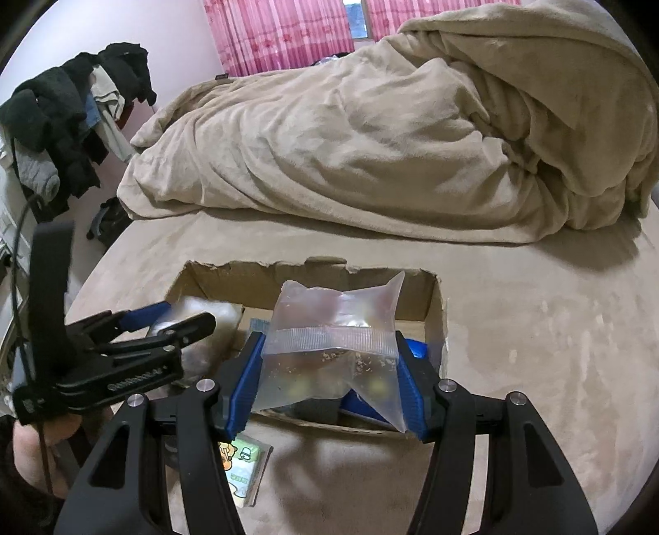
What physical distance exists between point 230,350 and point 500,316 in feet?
0.93

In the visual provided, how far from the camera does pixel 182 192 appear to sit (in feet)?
1.40

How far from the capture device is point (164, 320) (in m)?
0.20

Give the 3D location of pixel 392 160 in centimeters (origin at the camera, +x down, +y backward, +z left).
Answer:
(-12.1, -25.5, -7.3)

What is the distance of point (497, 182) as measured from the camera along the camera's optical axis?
9.81 inches

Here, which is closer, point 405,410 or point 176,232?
point 405,410

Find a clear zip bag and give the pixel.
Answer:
[333,341]

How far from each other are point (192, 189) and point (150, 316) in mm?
309

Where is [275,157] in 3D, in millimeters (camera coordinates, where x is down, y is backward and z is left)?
(-158, -325, 70)

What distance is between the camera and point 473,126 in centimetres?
23.3

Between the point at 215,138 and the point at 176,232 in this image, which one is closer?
the point at 215,138

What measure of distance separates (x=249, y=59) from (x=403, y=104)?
2.67 m

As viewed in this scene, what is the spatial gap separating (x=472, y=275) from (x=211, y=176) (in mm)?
410

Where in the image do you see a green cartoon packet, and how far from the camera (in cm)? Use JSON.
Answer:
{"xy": [242, 461], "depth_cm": 14.5}

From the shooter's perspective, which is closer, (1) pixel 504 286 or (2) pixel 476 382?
(2) pixel 476 382

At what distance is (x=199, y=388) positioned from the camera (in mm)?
70

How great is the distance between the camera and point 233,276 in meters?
0.25

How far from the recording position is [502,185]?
0.25 meters

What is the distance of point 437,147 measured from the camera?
9.15 inches
